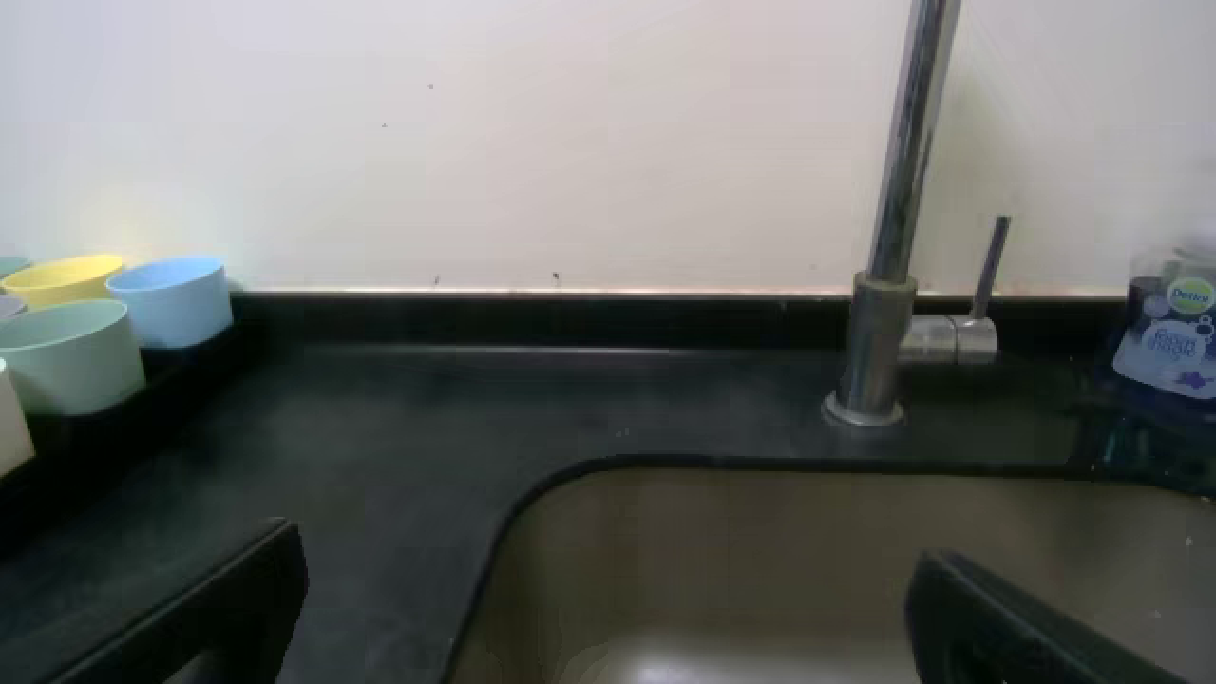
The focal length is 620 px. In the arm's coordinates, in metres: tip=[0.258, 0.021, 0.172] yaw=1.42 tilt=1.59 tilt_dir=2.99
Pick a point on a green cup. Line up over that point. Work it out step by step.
Green cup: pixel (69, 350)
Going straight down, the gripper lands: below the image
Gap right in the image ≈ -0.328 m
Gap up in the image ≈ 0.249 m
Image right, in the arm's axes = (cos(yaw), sin(yaw)) = (cos(1.42), sin(1.42)) = (0.150, 0.989)
Image up, in the arm's axes = (-sin(yaw), cos(yaw)) = (-0.989, 0.150)
Move = gap right · image right + gap up · image up = -0.328 · (0.150, 0.989) + 0.249 · (-0.989, 0.150) = (-0.295, -0.287) m
Target = tip + move = (0.258, 0.021) + (-0.295, -0.287) = (-0.037, -0.266) m
Length of the move = √((-0.295)² + (-0.287)²) = 0.412 m
Lined up before the move (within 0.02 m)? 0.412 ≥ 0.02, so no
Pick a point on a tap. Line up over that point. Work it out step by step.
Tap: pixel (897, 339)
Going straight down, the gripper lands: below the image
Gap right in the image ≈ 0.167 m
Gap up in the image ≈ 0.271 m
Image right, in the arm's axes = (cos(yaw), sin(yaw)) = (cos(1.42), sin(1.42)) = (0.150, 0.989)
Image up, in the arm's axes = (-sin(yaw), cos(yaw)) = (-0.989, 0.150)
Move = gap right · image right + gap up · image up = 0.167 · (0.150, 0.989) + 0.271 · (-0.989, 0.150) = (-0.243, 0.206) m
Target = tip + move = (0.258, 0.021) + (-0.243, 0.206) = (0.015, 0.227) m
Length of the move = √((-0.243)² + 0.206²) = 0.319 m
Lined up before the move (within 0.02 m)? 0.319 ≥ 0.02, so no
